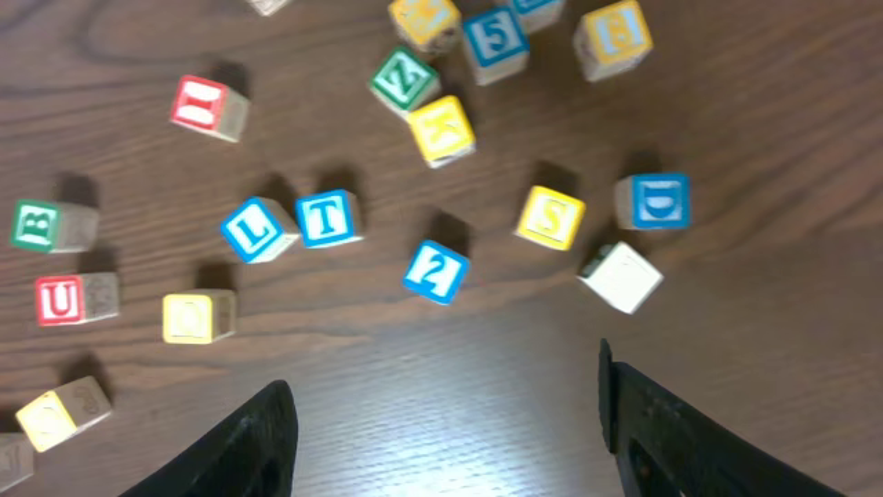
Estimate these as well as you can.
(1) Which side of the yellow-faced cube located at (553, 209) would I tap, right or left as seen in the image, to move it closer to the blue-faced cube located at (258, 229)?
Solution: Right
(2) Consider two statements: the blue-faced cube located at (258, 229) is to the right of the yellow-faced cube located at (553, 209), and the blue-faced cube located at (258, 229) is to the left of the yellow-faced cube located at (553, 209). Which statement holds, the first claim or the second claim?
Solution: The second claim
